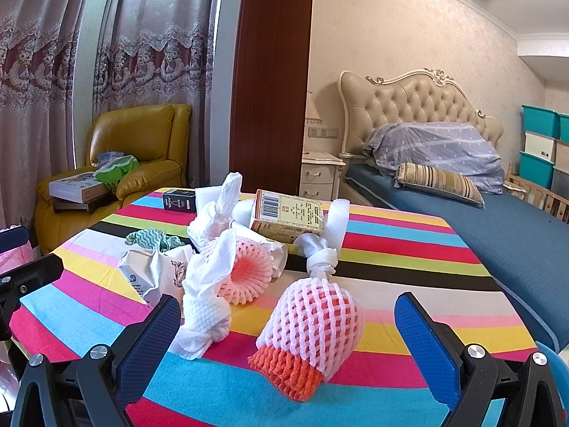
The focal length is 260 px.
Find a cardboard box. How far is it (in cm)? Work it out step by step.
Location: (280, 218)
Opposite edges: (252, 212), (322, 225)
Apparent size = sqrt((322 - 252)**2 + (225 - 212)**2) = 71 px
Actual size ~ 9.8 cm
Distance from the camera = focal length * actual size / apparent size = 260 * 9.8 / 71 = 35.9 cm
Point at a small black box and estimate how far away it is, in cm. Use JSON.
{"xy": [175, 200], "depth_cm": 52.8}
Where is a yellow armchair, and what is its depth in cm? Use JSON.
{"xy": [149, 132], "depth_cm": 150.7}
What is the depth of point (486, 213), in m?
1.09
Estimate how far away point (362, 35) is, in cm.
175.9
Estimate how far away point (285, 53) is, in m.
0.79
